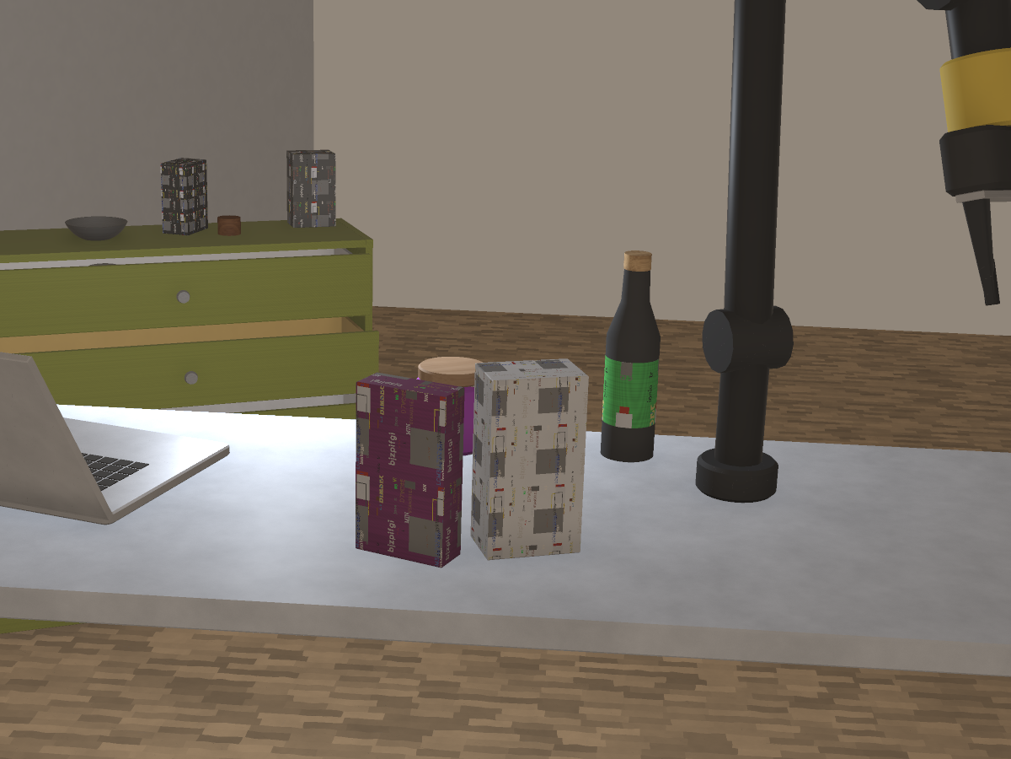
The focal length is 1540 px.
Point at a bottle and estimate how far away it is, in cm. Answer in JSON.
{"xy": [631, 368], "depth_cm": 168.7}
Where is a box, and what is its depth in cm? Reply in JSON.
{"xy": [409, 468], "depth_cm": 140.5}
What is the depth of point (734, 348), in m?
1.555
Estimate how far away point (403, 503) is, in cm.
141.8
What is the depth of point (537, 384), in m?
1.401
